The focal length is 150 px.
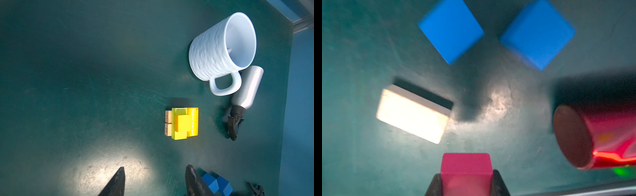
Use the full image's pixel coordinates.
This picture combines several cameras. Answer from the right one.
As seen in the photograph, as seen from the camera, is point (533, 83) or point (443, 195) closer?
point (443, 195)

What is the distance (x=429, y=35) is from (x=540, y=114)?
11.8 cm

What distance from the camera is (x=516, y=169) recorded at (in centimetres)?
17.0

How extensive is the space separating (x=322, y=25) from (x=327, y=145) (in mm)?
116

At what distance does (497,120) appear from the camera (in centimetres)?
14.9

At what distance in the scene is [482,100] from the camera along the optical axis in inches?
5.55

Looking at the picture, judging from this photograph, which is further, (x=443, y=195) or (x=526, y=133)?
(x=526, y=133)

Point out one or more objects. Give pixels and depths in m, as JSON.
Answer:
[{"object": "loose tan bar", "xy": [413, 115], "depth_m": 0.124}, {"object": "pink cube", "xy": [464, 164], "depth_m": 0.091}]

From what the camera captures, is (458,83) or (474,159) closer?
(474,159)

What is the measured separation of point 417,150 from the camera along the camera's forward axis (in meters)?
0.153

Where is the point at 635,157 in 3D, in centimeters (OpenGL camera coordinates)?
(10.0, -3.7, -11.2)

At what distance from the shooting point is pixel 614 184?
18.8 centimetres

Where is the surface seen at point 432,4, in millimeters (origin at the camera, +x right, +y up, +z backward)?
(-36, 69, -112)

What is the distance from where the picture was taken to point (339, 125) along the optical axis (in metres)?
0.137

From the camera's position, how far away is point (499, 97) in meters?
0.141

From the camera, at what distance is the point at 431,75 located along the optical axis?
12.9 cm

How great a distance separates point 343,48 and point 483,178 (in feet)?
0.486

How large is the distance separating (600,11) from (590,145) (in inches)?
3.76
